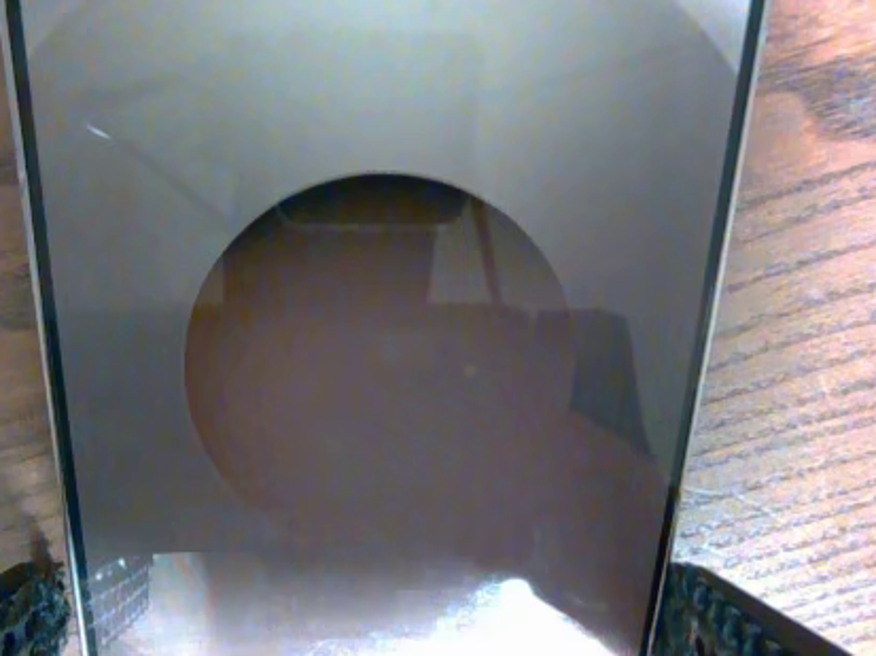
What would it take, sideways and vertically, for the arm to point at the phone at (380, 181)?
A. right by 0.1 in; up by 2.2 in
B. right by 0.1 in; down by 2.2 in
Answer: A
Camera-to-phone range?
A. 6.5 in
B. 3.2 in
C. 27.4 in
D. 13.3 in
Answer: B
